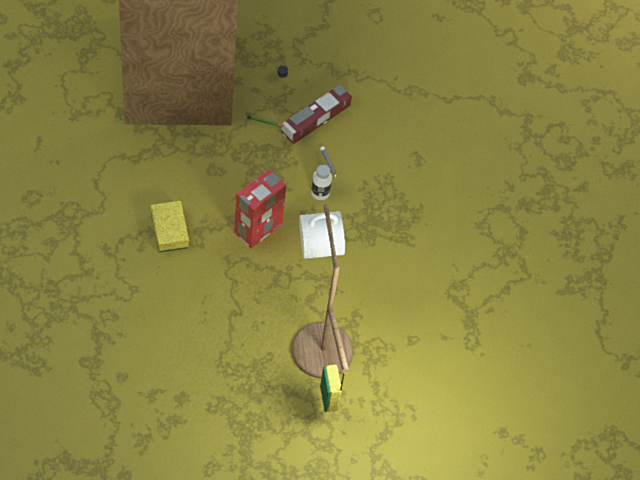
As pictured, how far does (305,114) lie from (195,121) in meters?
0.259

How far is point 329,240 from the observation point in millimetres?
3270

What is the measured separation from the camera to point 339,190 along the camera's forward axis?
376.5 centimetres

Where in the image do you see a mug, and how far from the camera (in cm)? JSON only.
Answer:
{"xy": [319, 235], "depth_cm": 335.3}

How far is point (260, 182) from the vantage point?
3.561 metres

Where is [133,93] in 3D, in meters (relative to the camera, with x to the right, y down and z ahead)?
(-0.426, -0.335, 3.712)

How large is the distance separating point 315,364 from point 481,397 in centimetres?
36.7

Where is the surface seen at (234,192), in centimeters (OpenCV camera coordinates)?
(-19.7, -10.9, 374.1)

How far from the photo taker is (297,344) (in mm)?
3534

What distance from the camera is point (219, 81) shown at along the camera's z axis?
3686 mm

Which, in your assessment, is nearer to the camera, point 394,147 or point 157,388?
point 157,388

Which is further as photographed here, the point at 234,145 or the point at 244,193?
the point at 234,145

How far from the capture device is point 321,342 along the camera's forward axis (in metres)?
3.508

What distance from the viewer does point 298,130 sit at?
12.451 feet

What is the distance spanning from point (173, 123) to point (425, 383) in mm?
872

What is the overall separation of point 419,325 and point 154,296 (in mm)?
590

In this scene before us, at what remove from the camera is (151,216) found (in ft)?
12.101

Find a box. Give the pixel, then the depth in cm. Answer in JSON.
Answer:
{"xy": [259, 208], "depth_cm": 354.2}

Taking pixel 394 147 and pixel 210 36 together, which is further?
pixel 394 147
